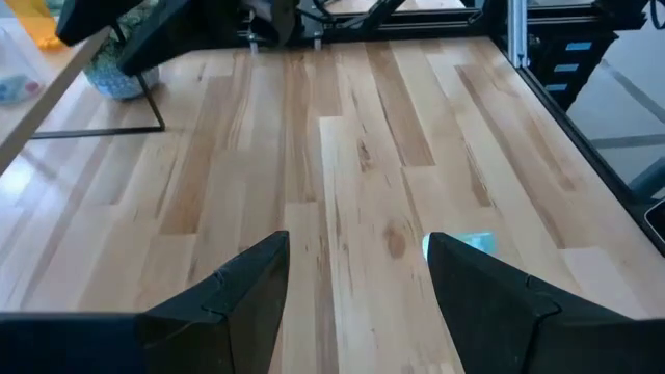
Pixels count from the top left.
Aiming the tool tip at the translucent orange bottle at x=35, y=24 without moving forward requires 25.2 centimeters to the left and 8.9 centimeters up.
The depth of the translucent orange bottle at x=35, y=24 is 27.0 centimeters.
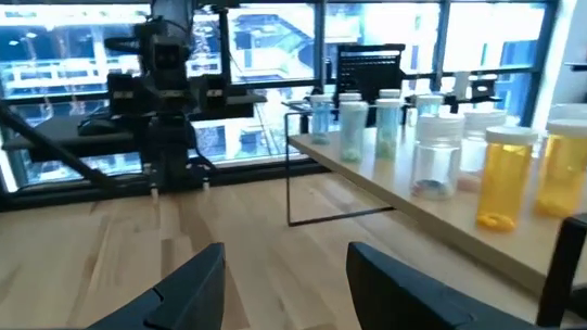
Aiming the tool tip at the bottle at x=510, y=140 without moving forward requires 13.4 centimeters to the right and 1.5 centimeters up.
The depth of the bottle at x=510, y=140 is 20.1 centimeters.
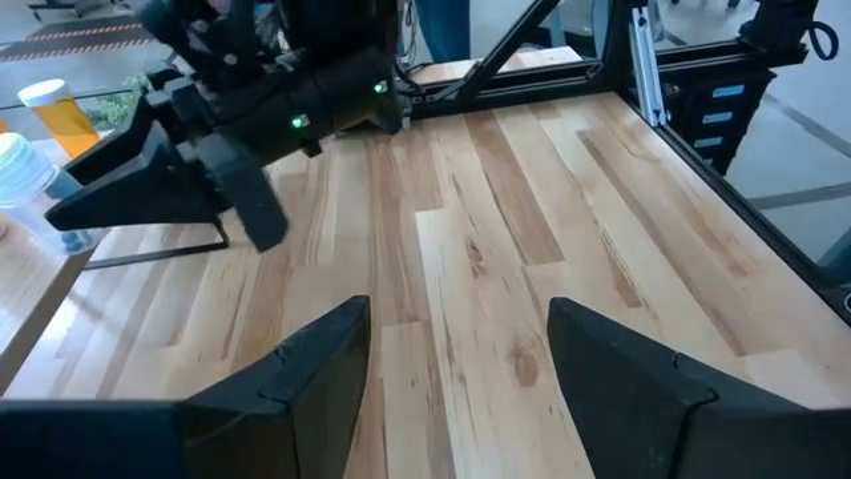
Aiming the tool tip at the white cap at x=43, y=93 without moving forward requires 25.8 centimeters to the left and 5.2 centimeters up.
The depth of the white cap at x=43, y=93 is 27.3 centimeters.
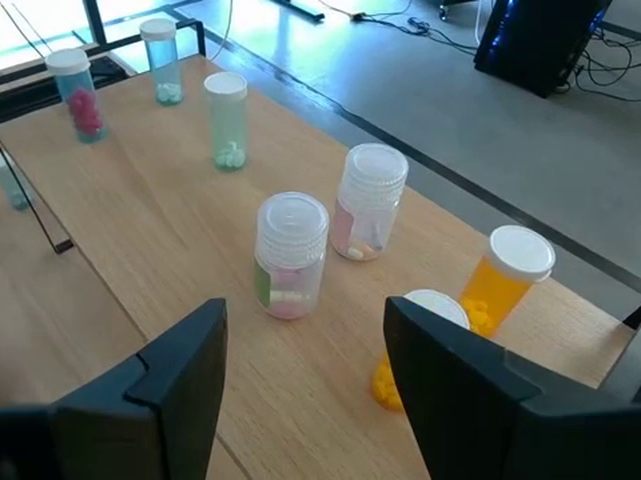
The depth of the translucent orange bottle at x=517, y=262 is 17.7 centimeters.
